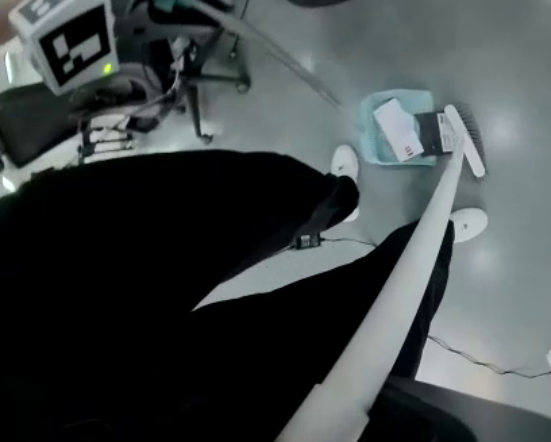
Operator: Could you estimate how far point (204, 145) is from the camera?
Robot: 127 cm
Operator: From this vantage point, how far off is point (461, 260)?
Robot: 54 cm
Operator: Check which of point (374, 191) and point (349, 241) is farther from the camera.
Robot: point (349, 241)
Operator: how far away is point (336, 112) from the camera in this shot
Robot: 74 cm
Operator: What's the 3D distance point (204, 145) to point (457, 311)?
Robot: 158 cm
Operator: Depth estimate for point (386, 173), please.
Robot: 67 cm
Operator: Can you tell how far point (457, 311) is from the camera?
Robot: 56 cm
